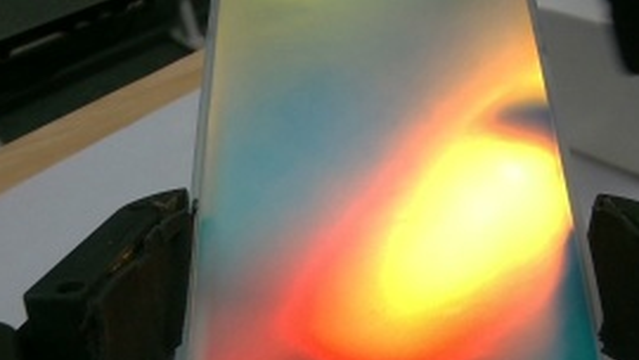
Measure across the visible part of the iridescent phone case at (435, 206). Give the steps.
Actual span ≈ 6.4 cm
Endpoints: (199, 206), (569, 206)
Span in the image = 569 − 199 = 370 px
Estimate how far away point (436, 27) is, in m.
0.10
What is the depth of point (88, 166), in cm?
38.1
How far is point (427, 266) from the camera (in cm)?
8.5
